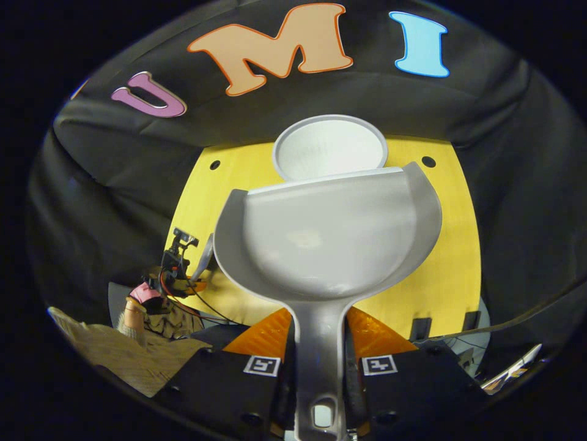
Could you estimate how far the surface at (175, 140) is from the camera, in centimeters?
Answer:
65.4
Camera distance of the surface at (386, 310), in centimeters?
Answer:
41.0
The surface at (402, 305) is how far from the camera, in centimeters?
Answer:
40.2
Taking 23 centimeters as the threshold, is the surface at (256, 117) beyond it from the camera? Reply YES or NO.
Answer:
YES
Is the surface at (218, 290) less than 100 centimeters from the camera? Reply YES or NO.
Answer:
YES
